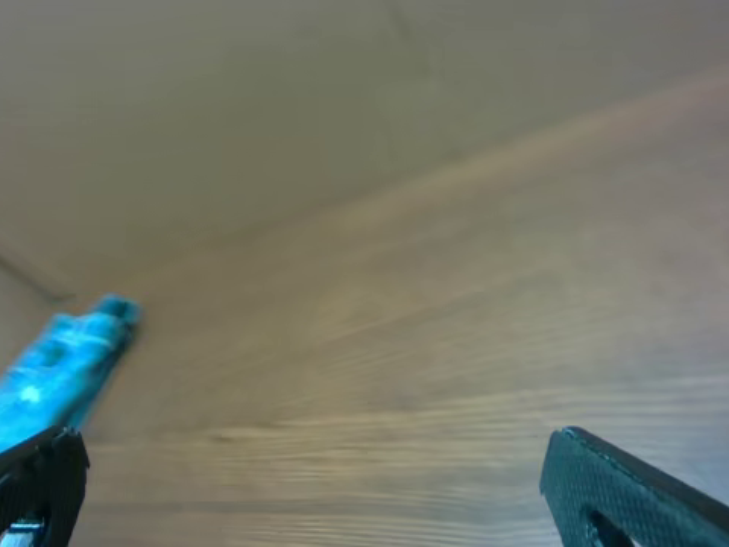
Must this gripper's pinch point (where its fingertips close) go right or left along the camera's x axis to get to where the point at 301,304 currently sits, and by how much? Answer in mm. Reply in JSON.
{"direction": "left", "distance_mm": 66}

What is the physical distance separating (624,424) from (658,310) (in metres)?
0.095

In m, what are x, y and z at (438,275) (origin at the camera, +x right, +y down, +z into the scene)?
(0.073, 0.002, 0.506)

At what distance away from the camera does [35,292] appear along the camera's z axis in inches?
39.43

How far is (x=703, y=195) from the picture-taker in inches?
16.90

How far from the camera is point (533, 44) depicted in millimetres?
551

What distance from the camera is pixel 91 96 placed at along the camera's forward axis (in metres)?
0.664

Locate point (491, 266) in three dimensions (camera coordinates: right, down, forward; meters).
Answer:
(0.119, -0.006, 0.481)

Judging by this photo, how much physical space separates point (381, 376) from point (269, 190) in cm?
39.6

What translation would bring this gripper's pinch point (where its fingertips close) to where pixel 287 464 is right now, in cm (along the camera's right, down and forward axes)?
(-5.5, 12.7, 31.7)

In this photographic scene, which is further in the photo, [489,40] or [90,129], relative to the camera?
[90,129]

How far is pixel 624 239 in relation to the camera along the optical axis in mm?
432

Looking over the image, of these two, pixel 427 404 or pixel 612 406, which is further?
pixel 427 404

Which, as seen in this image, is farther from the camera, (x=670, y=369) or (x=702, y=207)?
(x=702, y=207)

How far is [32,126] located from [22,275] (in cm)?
40.7

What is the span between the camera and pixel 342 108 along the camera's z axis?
62.9 centimetres

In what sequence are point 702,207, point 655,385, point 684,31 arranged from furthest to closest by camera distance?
1. point 684,31
2. point 702,207
3. point 655,385

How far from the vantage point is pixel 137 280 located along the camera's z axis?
35.13 inches

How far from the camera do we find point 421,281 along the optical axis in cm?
51.2

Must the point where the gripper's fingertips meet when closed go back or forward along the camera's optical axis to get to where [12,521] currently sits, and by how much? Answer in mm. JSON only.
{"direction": "back", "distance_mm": 26}

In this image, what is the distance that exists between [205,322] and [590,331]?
0.467m

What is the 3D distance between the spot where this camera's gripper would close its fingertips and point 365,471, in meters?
0.303

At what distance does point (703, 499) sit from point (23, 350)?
46.68 inches

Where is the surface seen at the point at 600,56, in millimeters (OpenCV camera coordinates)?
(252, -232, 552)

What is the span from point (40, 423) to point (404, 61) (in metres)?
0.623

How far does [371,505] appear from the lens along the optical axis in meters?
0.351

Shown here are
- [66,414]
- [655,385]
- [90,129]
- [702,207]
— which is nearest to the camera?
[655,385]
